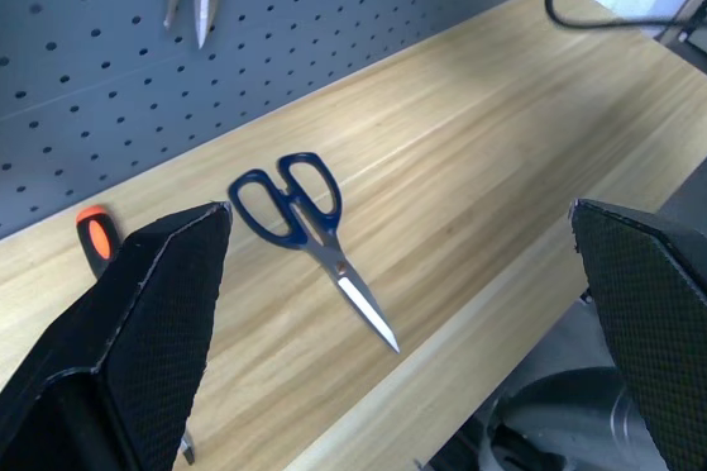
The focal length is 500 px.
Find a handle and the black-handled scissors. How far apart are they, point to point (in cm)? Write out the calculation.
Handle: pixel (99, 236), depth: about 34.2 cm
Black-handled scissors: pixel (299, 238), depth: about 37.0 cm
Difference across the image: about 13.5 cm
Depth difference = 37.0 - 34.2 = 2.8 cm
Straight-line distance = sqrt(difference across the image^2 + depth difference^2) = sqrt(13.5^2 + 2.8^2) = 13.8 cm
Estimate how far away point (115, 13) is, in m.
0.286
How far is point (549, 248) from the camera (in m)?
0.401
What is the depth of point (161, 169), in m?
0.399
